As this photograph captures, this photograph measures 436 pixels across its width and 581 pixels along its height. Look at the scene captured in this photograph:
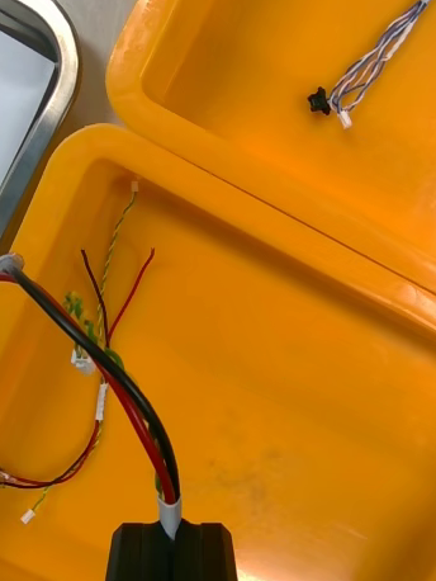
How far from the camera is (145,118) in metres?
0.215

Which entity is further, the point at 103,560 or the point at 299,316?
the point at 103,560

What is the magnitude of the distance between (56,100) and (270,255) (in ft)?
0.470

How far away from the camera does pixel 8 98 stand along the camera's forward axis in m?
0.271

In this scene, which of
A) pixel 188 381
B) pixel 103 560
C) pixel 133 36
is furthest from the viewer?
pixel 103 560

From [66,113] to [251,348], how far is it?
16.8 cm

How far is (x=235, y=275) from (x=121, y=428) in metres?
0.119

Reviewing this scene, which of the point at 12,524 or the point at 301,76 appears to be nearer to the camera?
the point at 301,76

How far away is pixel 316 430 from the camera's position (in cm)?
31.7

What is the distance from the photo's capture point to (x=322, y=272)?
234 millimetres

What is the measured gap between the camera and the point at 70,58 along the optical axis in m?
0.241

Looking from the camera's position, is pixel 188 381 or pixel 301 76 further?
pixel 188 381

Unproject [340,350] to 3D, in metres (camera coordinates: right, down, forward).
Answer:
(0.073, 0.036, 0.308)

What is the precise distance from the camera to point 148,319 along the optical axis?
0.978 feet

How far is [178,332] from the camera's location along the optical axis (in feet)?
0.986

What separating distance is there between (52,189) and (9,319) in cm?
6.4

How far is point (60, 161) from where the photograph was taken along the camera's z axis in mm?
216

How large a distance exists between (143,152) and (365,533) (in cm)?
27.9

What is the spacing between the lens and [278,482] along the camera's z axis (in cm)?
32.3

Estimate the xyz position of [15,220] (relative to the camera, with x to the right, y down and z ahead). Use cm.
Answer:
(-11.0, -3.8, 26.3)

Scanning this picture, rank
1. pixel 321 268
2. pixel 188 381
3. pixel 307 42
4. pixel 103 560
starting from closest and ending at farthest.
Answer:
pixel 321 268
pixel 307 42
pixel 188 381
pixel 103 560

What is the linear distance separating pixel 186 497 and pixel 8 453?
119 mm

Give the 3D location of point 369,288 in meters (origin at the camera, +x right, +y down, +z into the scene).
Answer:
(0.069, -0.001, 0.236)
